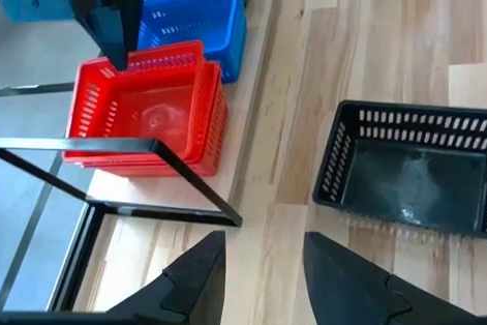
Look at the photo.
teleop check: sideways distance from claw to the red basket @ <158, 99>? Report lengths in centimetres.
10.4 to the left

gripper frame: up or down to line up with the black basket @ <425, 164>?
down

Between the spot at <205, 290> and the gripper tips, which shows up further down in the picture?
the spot at <205, 290>

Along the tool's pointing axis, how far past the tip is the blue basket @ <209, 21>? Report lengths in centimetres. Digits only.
39.5

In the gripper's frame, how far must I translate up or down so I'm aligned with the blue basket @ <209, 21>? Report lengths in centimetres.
11.4 up

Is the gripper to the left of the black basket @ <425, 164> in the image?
yes

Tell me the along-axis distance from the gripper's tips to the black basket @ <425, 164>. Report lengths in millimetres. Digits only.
232

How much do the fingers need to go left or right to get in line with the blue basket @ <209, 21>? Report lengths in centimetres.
5.3 to the left

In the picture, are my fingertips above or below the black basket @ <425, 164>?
below

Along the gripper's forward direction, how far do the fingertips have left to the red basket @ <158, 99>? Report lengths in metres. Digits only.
0.295

